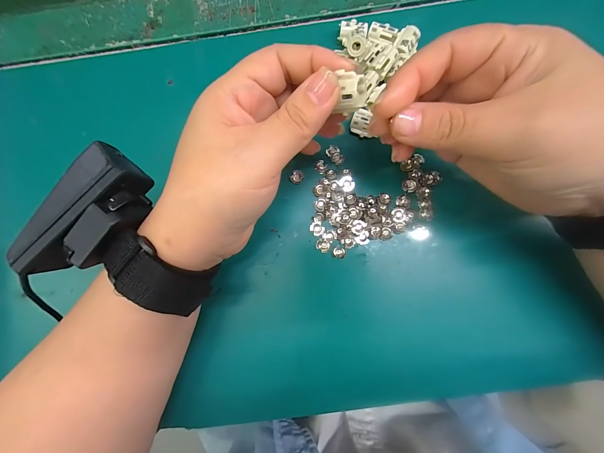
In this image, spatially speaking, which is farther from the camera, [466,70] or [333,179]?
[333,179]

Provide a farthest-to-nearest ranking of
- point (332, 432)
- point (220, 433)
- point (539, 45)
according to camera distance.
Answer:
point (220, 433)
point (332, 432)
point (539, 45)

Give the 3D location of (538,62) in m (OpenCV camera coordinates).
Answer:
(0.098, -0.068, 0.113)

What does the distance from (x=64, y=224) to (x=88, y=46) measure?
203 millimetres

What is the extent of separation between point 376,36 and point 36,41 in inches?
11.49

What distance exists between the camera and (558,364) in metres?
0.213

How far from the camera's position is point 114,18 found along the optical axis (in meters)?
0.240

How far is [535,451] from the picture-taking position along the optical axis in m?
0.160

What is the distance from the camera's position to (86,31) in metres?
0.239

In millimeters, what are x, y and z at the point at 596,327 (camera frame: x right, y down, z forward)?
(201, 69, 187)

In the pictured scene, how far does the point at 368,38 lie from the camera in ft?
0.717

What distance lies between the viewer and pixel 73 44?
0.778ft

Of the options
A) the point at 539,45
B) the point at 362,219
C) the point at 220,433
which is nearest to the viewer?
the point at 539,45

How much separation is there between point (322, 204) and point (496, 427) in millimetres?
188

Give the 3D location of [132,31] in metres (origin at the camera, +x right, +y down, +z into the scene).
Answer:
(-0.148, -0.170, 0.237)

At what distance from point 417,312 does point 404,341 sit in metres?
0.033

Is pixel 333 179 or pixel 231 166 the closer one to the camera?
pixel 231 166

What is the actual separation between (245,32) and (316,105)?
16.5cm

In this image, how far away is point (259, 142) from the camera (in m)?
0.121

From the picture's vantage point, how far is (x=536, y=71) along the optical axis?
11.3cm

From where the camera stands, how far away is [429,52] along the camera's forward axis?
12.0cm

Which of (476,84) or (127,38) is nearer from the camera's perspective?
(476,84)

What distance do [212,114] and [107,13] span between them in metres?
0.219
